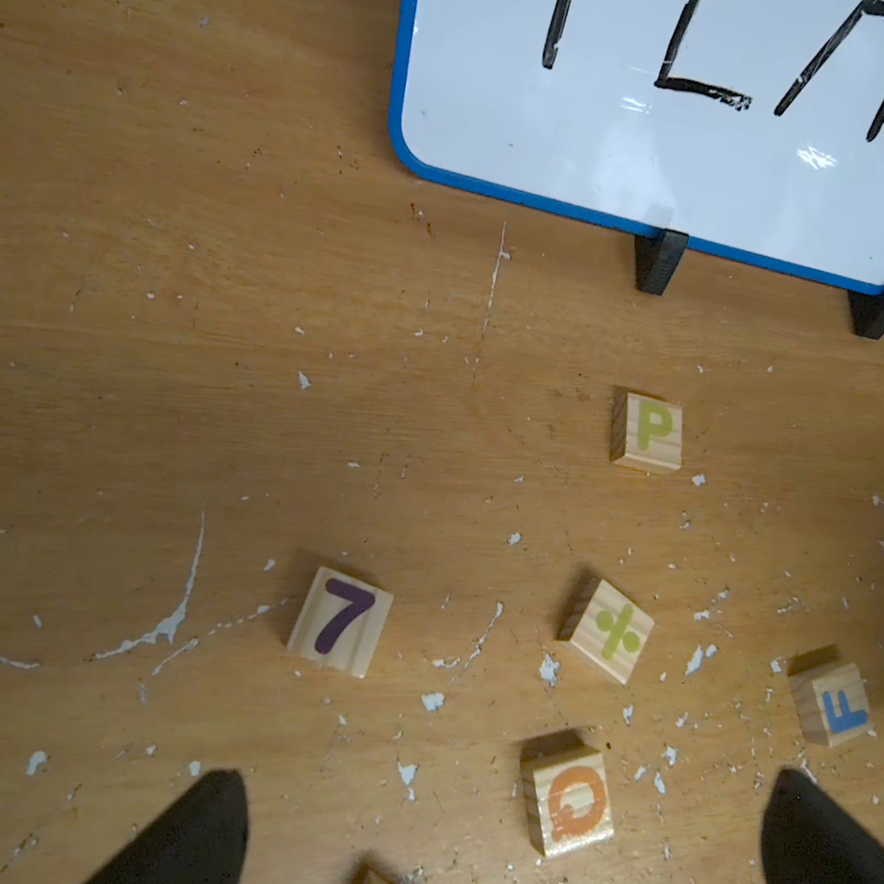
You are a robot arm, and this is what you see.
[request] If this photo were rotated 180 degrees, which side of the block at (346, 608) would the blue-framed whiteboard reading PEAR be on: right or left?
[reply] Left.
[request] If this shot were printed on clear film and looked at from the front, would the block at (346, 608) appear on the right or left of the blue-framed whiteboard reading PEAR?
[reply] Left.
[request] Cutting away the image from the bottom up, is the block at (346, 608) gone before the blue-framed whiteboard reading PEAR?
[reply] Yes.
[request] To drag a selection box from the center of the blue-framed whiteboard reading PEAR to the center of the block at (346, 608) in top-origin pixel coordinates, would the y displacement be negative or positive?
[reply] Positive.
